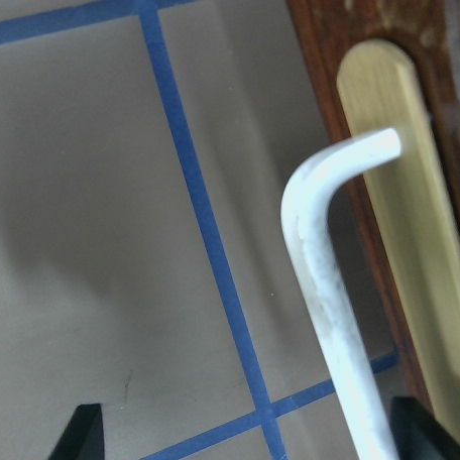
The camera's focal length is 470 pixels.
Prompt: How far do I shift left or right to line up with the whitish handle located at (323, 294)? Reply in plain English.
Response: For the whitish handle located at (323, 294): 17 mm to the right.

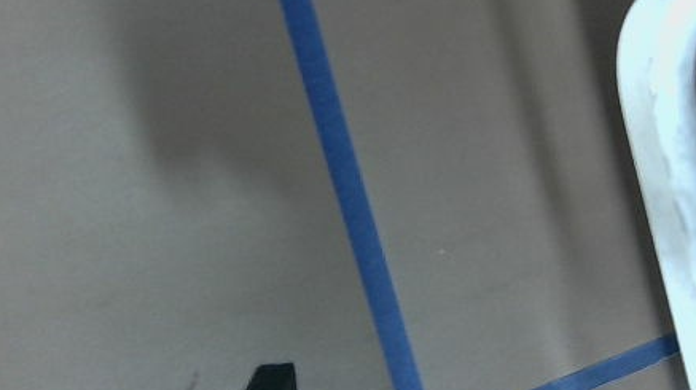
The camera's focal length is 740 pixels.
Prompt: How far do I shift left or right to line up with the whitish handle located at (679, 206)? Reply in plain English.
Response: For the whitish handle located at (679, 206): 27 mm to the right.

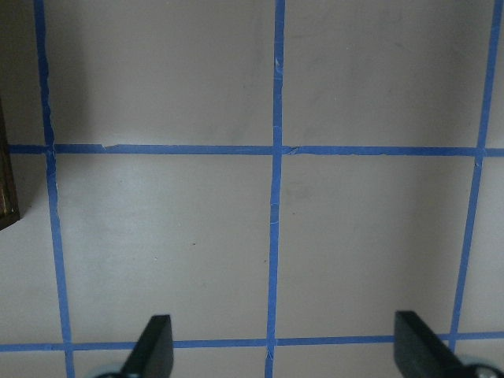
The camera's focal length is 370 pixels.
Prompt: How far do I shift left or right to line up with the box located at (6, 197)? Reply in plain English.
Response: For the box located at (6, 197): 278 mm to the left.

